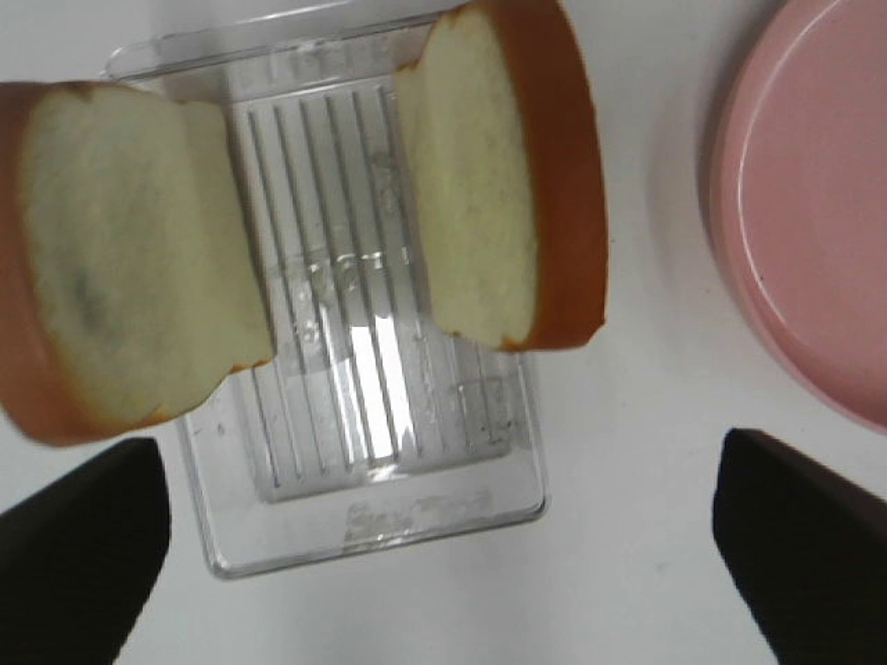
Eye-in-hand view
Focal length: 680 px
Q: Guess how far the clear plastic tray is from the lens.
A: 31.3 cm
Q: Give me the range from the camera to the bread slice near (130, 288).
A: 19.7 cm
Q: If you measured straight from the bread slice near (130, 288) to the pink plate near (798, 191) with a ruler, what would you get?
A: 26.2 cm
